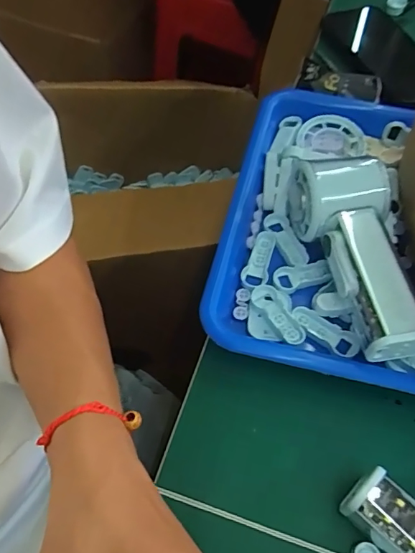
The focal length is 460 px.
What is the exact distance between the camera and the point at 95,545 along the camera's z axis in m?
0.172

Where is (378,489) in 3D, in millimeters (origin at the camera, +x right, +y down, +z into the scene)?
(91, 114, 239)

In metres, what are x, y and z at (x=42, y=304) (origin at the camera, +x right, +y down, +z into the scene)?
(-0.099, 0.017, 0.274)

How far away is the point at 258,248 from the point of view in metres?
0.355

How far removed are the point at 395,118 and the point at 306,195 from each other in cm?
13.6

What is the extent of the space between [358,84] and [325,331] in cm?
25.1

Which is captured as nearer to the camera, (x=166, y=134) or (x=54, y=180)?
(x=54, y=180)

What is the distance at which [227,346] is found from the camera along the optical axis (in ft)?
0.951

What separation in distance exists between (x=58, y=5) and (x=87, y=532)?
1095 mm

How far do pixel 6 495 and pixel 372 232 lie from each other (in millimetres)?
290

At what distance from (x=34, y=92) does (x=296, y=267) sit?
0.681ft

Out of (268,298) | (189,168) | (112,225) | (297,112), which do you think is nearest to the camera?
(268,298)

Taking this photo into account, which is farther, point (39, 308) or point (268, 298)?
point (268, 298)

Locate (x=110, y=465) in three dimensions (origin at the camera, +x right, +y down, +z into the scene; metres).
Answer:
(-0.044, 0.085, 0.201)

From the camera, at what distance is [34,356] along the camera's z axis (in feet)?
0.921

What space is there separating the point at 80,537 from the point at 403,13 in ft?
1.914

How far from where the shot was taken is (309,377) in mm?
318

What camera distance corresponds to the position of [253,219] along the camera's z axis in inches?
14.35

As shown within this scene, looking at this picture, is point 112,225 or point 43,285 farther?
point 112,225

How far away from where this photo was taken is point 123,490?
195 millimetres

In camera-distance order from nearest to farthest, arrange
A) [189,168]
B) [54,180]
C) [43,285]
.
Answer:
[43,285]
[54,180]
[189,168]

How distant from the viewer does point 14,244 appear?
266 millimetres

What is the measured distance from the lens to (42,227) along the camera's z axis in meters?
0.280
